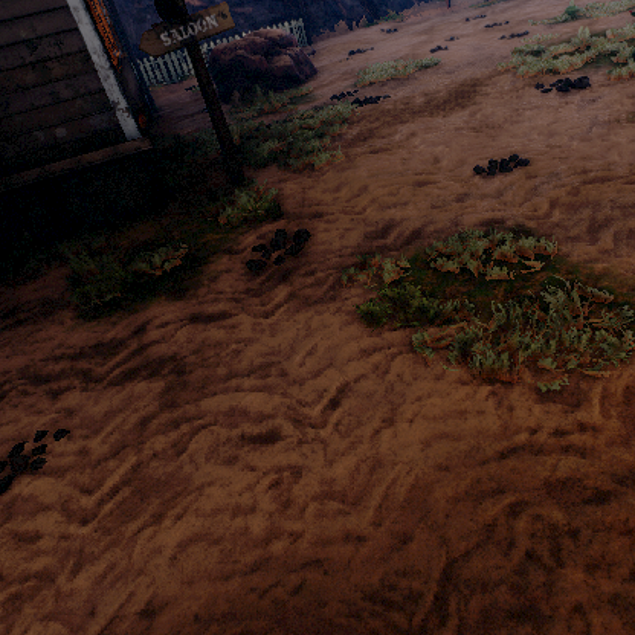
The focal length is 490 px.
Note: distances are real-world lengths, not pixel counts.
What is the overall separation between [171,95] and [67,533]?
17484 mm

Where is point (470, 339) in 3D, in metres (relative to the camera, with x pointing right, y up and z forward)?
(1.07, -0.16, 3.29)

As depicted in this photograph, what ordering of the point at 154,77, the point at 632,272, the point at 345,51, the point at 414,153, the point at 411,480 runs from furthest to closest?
the point at 154,77, the point at 345,51, the point at 414,153, the point at 632,272, the point at 411,480

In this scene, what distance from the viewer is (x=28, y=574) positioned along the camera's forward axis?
265 centimetres

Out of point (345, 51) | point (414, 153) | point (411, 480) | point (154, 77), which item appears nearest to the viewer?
point (411, 480)

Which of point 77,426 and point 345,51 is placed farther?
point 345,51

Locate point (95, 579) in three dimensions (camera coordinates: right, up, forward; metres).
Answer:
(-1.11, -1.33, 2.52)

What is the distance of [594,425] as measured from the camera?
2.55 metres

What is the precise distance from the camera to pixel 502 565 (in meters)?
2.08

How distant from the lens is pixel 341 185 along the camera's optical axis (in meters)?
6.32

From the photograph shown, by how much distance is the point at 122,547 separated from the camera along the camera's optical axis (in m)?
2.62

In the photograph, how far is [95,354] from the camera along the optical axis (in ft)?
14.3

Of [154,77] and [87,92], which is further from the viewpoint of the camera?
[154,77]

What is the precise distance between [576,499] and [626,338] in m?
1.24

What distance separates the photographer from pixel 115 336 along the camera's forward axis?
4543 mm

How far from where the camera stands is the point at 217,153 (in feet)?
29.4

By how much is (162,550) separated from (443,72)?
1125 centimetres

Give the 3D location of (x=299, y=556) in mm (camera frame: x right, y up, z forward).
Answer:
(-76, -1156, 2338)

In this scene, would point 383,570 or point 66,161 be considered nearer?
point 383,570

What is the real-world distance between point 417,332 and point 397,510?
148cm

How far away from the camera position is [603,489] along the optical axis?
2.25 meters

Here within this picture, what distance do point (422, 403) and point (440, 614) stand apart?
123cm

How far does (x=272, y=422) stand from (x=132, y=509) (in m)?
0.92
